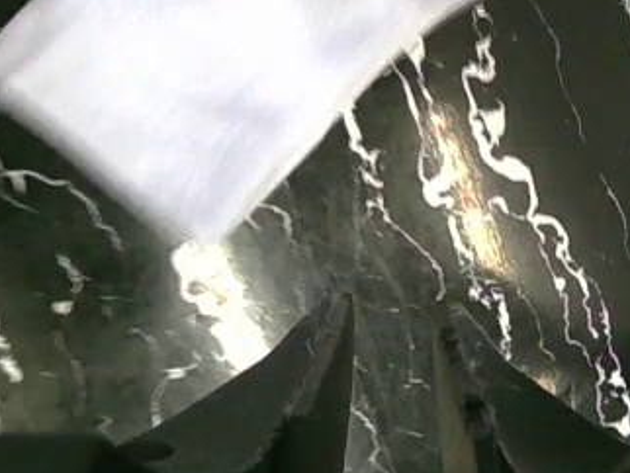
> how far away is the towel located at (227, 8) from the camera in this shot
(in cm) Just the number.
29.8
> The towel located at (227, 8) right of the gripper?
No.
